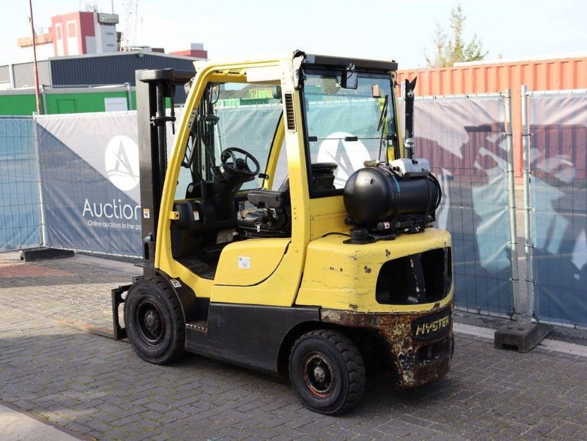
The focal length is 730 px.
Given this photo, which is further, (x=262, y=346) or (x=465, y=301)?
(x=465, y=301)

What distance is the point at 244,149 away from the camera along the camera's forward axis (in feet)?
22.8

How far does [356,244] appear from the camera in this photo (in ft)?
16.5

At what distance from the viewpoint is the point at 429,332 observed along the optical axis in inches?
206

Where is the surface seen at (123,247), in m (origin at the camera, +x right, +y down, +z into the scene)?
(-2.62, 0.41, 11.31)

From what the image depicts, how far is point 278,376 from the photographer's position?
18.8 feet

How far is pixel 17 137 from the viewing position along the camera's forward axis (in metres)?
11.9

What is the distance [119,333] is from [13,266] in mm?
5295

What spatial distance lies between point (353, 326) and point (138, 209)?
6.58 meters

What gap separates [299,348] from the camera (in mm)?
5312

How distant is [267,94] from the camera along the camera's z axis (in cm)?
683

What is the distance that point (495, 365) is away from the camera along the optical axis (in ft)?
20.6

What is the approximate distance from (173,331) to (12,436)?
158 cm

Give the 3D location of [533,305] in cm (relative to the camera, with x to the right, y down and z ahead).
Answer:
(233, 83, 711)

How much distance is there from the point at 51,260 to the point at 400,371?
336 inches

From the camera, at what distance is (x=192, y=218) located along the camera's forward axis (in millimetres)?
6426

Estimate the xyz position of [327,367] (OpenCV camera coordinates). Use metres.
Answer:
(0.24, 1.05, 5.23)

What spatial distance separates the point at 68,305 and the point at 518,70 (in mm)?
15480

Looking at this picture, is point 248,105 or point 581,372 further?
point 248,105

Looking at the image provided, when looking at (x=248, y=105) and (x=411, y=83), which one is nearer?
(x=411, y=83)

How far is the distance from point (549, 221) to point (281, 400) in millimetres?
3139
